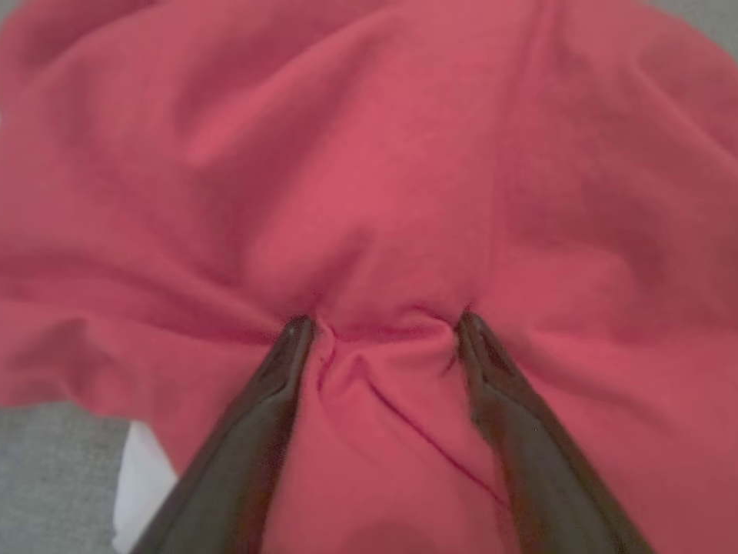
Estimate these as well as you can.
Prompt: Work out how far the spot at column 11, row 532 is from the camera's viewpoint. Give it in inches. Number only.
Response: 3.9

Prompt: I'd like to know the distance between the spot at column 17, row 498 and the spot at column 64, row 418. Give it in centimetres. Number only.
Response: 2.7

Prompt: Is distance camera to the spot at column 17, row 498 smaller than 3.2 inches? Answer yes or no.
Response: no

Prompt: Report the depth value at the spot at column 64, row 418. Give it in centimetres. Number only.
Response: 10.3

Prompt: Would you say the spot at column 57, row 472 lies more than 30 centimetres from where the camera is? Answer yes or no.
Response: no

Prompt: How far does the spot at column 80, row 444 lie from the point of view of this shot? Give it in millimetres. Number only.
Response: 102

